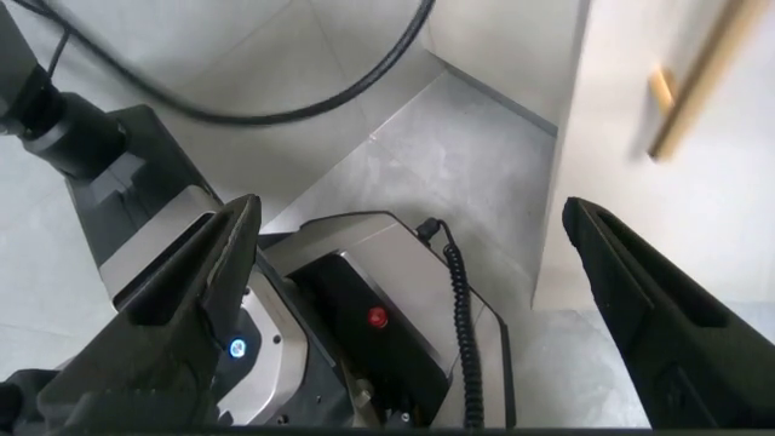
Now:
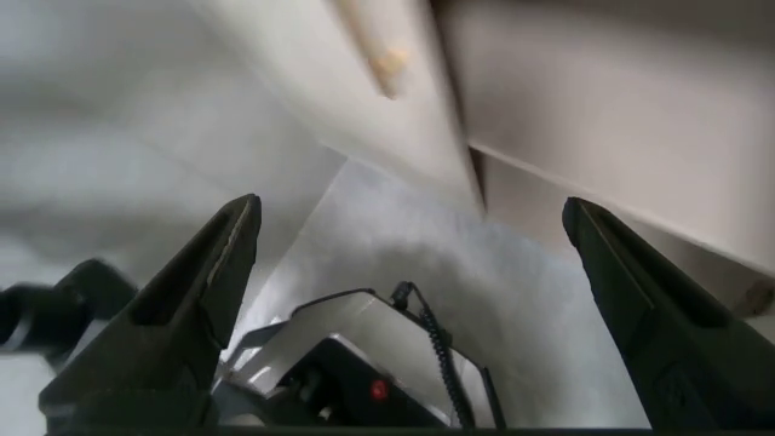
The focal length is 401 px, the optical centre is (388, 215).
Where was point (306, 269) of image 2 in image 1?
[368, 173]
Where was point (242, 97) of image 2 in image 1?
out of view
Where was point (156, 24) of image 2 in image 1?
out of view
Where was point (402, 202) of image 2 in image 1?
[489, 123]
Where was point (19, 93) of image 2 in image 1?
out of view
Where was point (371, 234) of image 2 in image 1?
[446, 149]
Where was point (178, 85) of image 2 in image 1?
out of view
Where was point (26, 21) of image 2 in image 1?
out of view
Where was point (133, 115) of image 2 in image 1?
out of view
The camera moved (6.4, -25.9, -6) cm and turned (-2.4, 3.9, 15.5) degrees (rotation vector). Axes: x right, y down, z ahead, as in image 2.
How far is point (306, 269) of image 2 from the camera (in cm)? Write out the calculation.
Match in image 1: (368, 173)
Lens distortion: small
Without the rotation = (368, 173) rotated by (2.4, -3.9, -15.5) degrees = (328, 166)
Parallax in y = 166 - 269 = -103 px
Pixels from centre = 166 - 215 = -49 px
Depth = (focal length * move down - pixels from centre * move ahead) / parallax = (401 * (-25.9) - (-49) * (-6)) / (-103) = (-10385.9 - 294) / (-103) = -10679.9 / (-103) = 103.7 cm
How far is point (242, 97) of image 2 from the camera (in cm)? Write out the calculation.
Match in image 1: out of view, so can't triangulate
Depth by eye ≈ 68.5 cm
